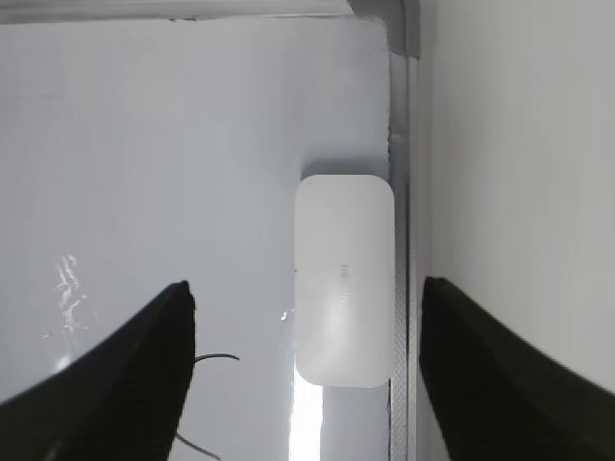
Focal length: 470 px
depth reading for the eraser at 345,280: 12.5 in
viewer distance to point 406,218: 12.4 in
depth to point 60,273: 13.2 in
line length point 474,327 to the eraser at 345,280: 8.9 in
front-most of point 53,92, point 474,327: point 474,327
